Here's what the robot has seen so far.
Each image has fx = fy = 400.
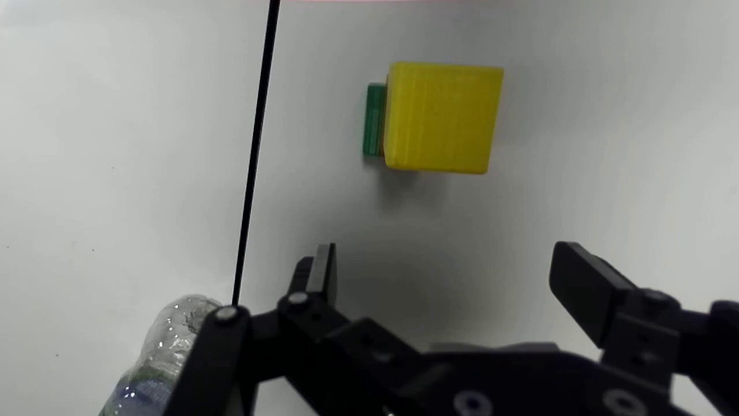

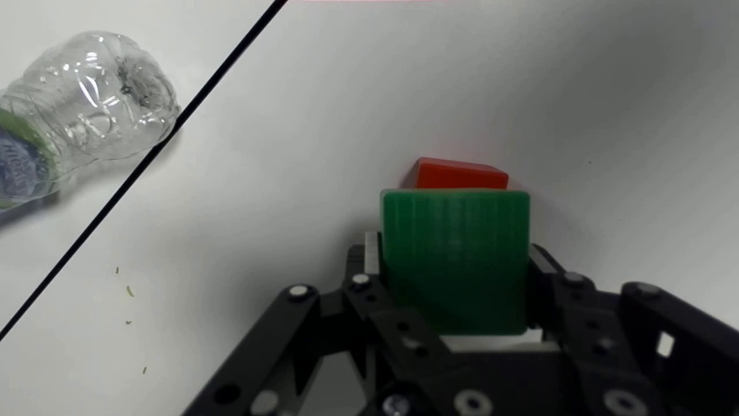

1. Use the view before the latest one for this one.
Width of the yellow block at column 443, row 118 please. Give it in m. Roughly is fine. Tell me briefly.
The width across the yellow block at column 443, row 118 works out to 0.05 metres.
